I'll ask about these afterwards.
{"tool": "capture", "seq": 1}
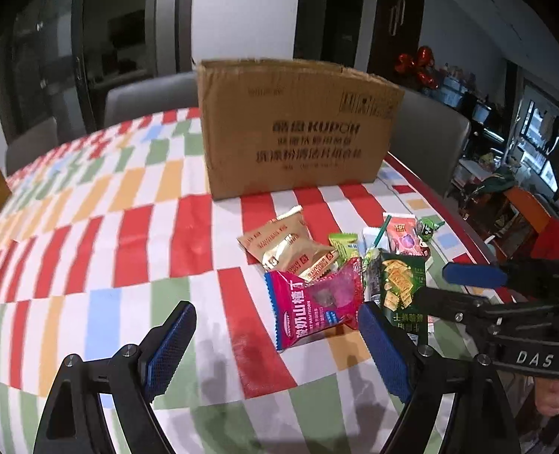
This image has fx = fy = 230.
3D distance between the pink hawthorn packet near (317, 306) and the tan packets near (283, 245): 5.3 cm.
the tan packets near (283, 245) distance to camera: 17.5 cm.
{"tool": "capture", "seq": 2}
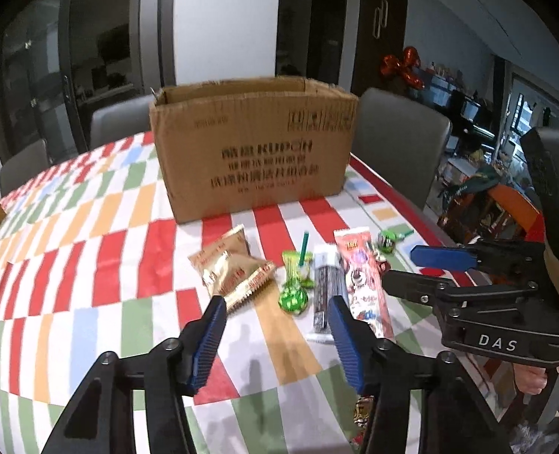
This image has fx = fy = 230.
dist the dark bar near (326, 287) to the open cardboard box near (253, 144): 16.0 cm.
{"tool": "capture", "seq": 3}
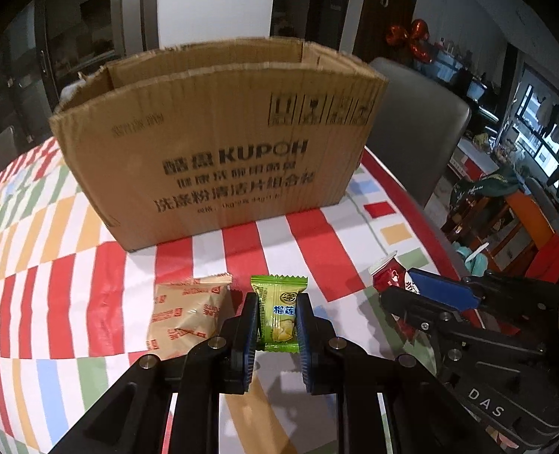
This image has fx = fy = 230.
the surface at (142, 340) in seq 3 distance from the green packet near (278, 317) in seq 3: 12.1 cm.
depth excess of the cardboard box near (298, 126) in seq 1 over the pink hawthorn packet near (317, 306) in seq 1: 7.4 cm.
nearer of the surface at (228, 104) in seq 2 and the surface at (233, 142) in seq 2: The surface at (228, 104) in seq 2.
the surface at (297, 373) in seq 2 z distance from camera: 15.4 cm.
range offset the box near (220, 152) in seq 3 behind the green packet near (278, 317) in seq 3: 3.1 cm.
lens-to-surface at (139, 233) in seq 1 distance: 21.8 cm.
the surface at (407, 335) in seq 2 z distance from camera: 17.6 cm.
